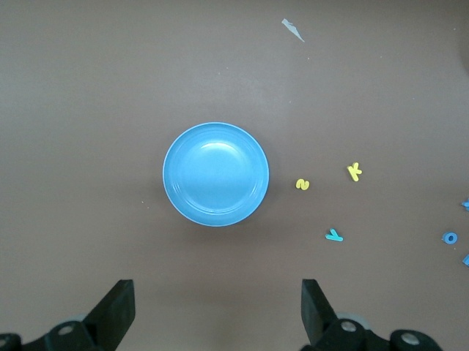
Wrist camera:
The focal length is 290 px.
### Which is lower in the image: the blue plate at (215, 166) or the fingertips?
the fingertips

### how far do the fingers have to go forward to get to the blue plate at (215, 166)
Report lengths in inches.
15

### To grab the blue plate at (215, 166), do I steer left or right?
left

